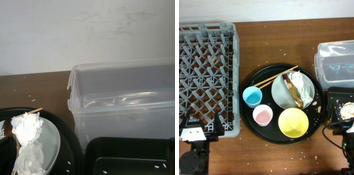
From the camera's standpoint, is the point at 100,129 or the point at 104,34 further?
the point at 104,34

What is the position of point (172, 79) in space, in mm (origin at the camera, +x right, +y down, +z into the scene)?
(228, -21, 414)

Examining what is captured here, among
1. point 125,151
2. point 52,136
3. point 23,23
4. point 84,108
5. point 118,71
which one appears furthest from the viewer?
point 23,23

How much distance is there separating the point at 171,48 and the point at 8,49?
61.3cm

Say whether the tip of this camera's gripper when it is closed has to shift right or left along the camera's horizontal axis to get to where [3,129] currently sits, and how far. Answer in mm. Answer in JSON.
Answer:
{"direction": "left", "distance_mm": 182}

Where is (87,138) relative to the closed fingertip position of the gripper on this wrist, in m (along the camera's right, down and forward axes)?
(-0.001, 0.056, 0.187)

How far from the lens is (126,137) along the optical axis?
0.282m

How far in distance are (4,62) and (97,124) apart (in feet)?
1.697

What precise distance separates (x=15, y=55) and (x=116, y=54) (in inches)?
15.25

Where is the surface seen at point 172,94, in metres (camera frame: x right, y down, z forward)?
(0.229, 0.019, 0.420)

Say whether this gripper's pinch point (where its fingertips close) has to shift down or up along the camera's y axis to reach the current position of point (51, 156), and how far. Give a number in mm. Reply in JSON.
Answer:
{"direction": "down", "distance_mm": 89}

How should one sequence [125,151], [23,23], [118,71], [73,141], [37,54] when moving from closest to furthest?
1. [125,151]
2. [73,141]
3. [118,71]
4. [23,23]
5. [37,54]

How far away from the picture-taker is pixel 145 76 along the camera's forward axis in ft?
1.335

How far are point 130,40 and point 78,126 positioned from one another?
42.3 cm

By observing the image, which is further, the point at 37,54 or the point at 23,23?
the point at 37,54

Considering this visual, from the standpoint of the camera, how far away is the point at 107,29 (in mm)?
554

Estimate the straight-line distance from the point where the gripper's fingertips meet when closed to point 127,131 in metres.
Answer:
0.197

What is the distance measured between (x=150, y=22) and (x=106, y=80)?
11.78 inches

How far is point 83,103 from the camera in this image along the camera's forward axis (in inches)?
16.41

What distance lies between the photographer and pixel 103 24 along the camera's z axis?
1.791 ft

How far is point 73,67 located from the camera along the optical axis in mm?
373

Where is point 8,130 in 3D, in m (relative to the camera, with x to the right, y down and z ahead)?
(-0.168, 0.090, 0.336)

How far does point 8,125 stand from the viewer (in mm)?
345

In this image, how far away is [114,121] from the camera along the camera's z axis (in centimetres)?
25.9

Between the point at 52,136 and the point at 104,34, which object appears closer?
the point at 52,136

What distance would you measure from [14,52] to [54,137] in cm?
42.2

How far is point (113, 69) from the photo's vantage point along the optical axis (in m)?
0.391
